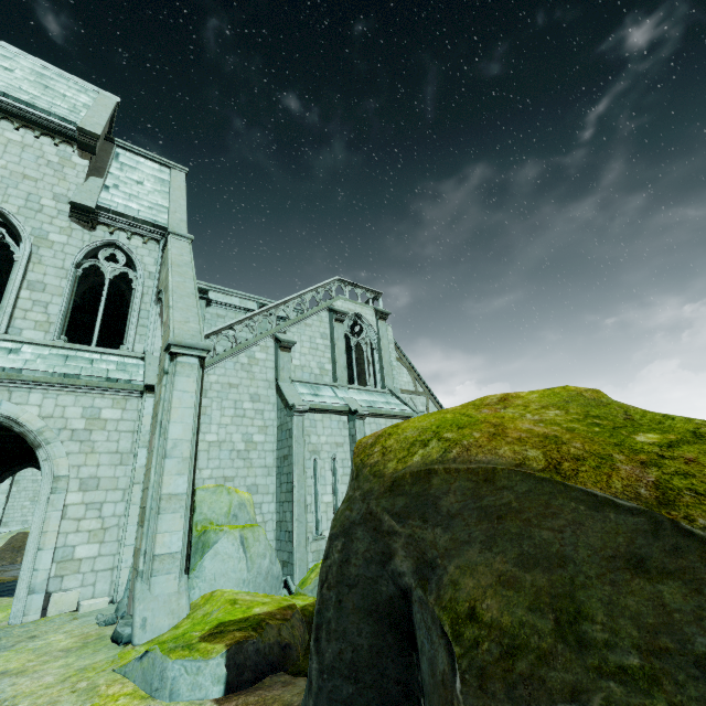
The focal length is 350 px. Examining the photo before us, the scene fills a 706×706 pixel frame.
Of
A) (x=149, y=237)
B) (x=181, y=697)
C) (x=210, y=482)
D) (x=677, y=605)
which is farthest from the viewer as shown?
(x=149, y=237)

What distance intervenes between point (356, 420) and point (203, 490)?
7.63 meters

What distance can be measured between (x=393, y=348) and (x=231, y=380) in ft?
43.7

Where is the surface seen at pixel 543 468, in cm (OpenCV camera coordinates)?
(154, 94, 287)

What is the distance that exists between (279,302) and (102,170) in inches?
349

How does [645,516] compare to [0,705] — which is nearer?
[645,516]

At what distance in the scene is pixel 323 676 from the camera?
3010 mm

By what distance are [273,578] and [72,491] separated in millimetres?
5981

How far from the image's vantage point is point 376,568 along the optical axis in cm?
324

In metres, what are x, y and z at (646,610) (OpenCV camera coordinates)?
(1.56, 1.37, 1.88)

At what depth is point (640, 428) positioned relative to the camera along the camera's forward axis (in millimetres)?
3467

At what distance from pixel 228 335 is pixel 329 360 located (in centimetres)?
517

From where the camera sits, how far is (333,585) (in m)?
3.33

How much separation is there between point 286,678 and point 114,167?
1925cm

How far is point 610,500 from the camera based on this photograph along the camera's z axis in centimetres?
238

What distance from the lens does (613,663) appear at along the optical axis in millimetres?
1791

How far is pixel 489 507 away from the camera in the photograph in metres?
2.84

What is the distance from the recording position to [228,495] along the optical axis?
9.48 metres

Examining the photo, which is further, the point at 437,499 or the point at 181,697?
the point at 181,697

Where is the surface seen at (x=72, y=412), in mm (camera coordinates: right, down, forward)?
(-8053, 1693, 10125)

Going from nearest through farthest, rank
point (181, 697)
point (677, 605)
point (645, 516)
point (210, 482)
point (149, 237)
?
point (677, 605)
point (645, 516)
point (181, 697)
point (210, 482)
point (149, 237)

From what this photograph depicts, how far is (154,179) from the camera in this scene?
16766mm

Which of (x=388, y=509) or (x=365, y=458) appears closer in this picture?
(x=388, y=509)
